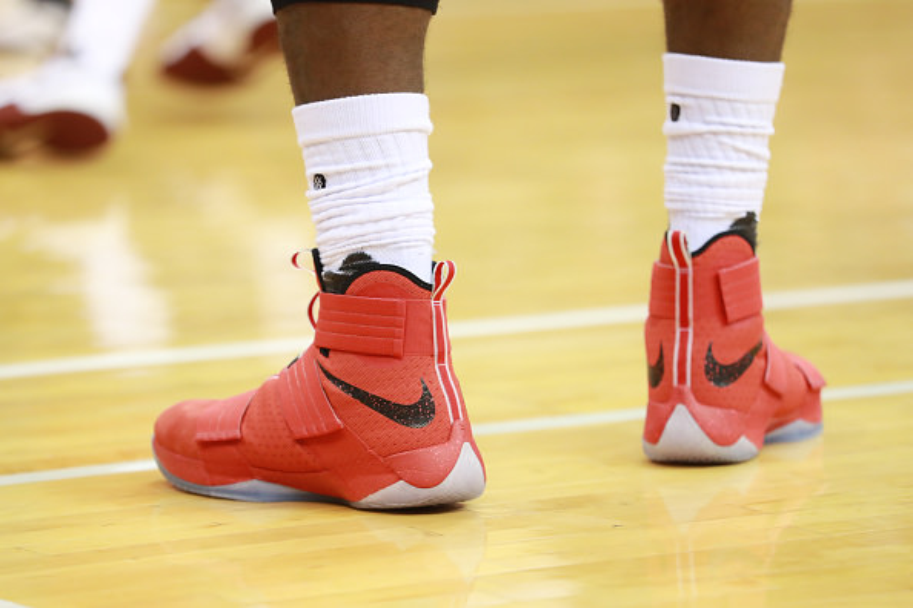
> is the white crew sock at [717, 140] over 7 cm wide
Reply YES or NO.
YES
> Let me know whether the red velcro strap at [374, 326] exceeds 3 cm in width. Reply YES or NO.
YES
